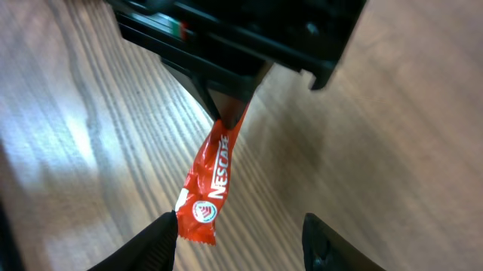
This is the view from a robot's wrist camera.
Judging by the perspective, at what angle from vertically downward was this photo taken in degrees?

16°

